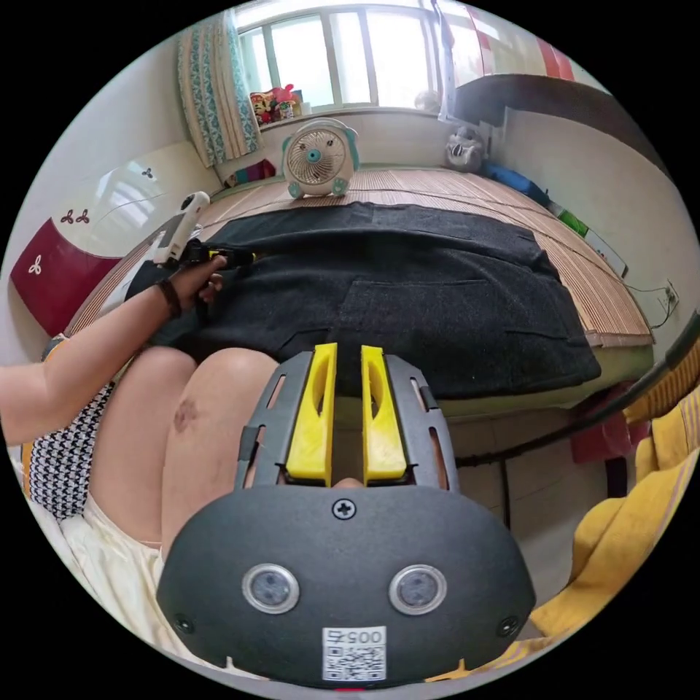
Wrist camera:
What is the distance between the camera and pixel (x=266, y=177)?
[a] 145 centimetres [b] 27 centimetres [c] 82 centimetres [d] 47 centimetres
a

What distance separates pixel (x=351, y=169) from the camera?
[a] 136 centimetres [b] 30 centimetres [c] 64 centimetres
c

which one is more distant pixel (x=277, y=249) or pixel (x=510, y=354)
[a] pixel (x=510, y=354) [b] pixel (x=277, y=249)
b

Depth of pixel (x=279, y=265) from the viewer?
[a] 79 centimetres [b] 42 centimetres [c] 23 centimetres [d] 12 centimetres
b

Which is nearer in depth, pixel (x=477, y=366) or pixel (x=394, y=267)?
[a] pixel (x=394, y=267) [b] pixel (x=477, y=366)
b

Roughly how far is pixel (x=351, y=169) from pixel (x=279, y=265) in the actual scene?
[a] 251 centimetres [b] 125 centimetres [c] 62 centimetres [d] 505 centimetres
c

I'm wondering how far pixel (x=266, y=177) is from pixel (x=277, y=249).
[a] 129 centimetres [b] 187 centimetres [c] 272 centimetres
b

Estimate, in the real 3D scene, the distance from pixel (x=394, y=267) to pixel (x=510, y=354).
[a] 14 centimetres [b] 26 centimetres
b

